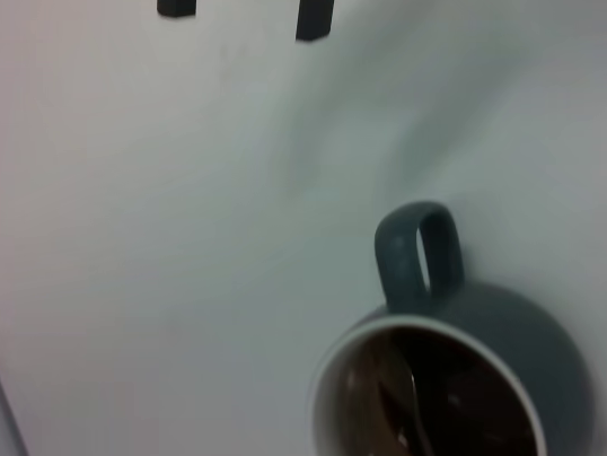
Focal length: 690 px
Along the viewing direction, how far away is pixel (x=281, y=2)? 335 mm
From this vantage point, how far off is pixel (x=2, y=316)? 432 mm
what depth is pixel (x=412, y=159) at 306 mm
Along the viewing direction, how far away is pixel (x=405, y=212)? 249 mm
